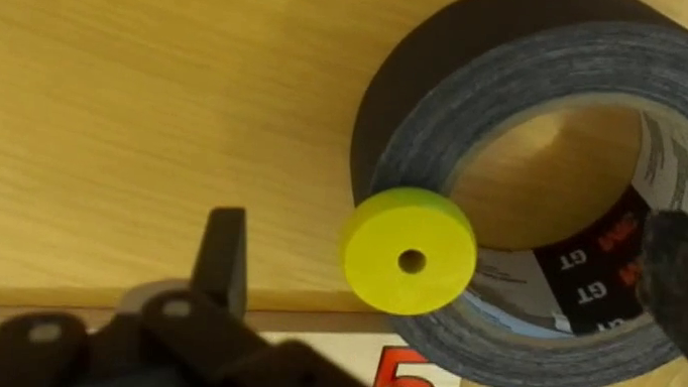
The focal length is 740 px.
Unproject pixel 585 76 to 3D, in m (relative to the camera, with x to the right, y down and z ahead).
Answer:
(0.060, -0.030, 0.187)

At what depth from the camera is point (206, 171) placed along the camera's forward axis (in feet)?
0.816

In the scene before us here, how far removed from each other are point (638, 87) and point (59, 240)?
0.634 feet

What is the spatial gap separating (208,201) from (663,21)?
0.151 meters

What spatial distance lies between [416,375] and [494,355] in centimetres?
6.0

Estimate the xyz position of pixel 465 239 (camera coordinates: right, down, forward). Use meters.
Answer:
(0.032, 0.012, 0.197)

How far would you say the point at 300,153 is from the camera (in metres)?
0.247

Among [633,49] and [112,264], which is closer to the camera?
[633,49]

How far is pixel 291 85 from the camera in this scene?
0.770 ft

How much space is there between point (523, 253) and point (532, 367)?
48mm

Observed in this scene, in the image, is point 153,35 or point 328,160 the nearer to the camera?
point 153,35

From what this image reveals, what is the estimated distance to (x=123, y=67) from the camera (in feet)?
0.750

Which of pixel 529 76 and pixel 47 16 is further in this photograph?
pixel 47 16

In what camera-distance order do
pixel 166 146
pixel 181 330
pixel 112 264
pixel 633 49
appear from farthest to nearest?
pixel 112 264
pixel 166 146
pixel 633 49
pixel 181 330

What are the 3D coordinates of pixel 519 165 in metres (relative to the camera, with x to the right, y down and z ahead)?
(0.059, -0.010, 0.255)

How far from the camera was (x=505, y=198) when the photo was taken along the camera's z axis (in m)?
0.261

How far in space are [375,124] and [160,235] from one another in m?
0.095

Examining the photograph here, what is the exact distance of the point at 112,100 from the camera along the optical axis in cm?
23.4

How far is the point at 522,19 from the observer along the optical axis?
19.3 centimetres

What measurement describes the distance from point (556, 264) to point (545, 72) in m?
0.094

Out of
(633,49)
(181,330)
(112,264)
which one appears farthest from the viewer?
(112,264)

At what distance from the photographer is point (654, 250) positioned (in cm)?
15.9

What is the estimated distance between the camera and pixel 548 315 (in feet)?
0.771
